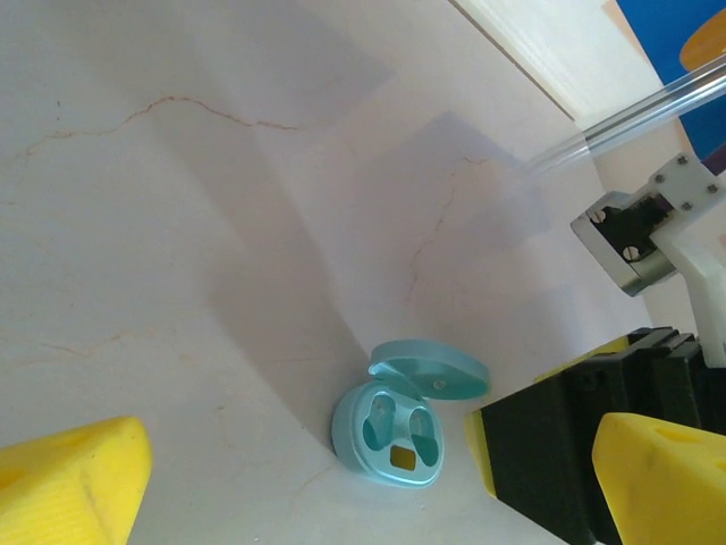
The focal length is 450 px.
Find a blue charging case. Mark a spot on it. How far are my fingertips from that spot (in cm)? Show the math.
Where the fingertips would meet: pixel (371, 438), depth ≈ 9.4 cm
Blue charging case: pixel (387, 428), depth ≈ 18.7 cm
Ahead = object depth - fingertip depth = 18.7 - 9.4 = 9.3 cm
Right of the fingertips ≈ 0.8 cm
Down from the fingertips ≈ 3.1 cm
Total distance = √(ahead² + right² + down²) = √(9.3² + 0.8² + 3.1²) = 9.8 cm
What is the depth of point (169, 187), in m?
0.173
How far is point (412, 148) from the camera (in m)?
0.321
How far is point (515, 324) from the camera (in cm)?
34.1
